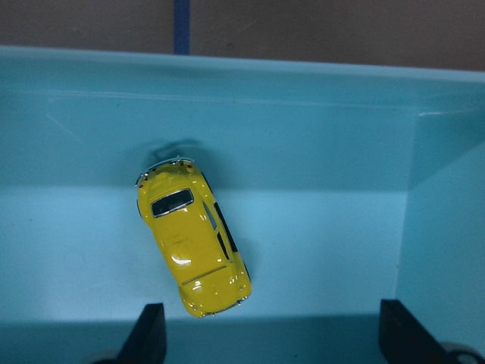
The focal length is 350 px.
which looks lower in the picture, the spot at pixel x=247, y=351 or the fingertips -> The spot at pixel x=247, y=351.
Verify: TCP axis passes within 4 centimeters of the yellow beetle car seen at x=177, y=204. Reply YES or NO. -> NO.
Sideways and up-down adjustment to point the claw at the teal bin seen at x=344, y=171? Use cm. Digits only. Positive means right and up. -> (5.6, 5.9)
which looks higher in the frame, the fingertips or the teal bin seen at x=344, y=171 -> The teal bin seen at x=344, y=171.
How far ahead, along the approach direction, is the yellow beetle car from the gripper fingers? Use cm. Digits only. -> 4.4
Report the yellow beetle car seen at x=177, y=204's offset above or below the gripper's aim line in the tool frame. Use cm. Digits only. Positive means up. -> 4.2
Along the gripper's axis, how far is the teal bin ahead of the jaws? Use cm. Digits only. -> 8.5
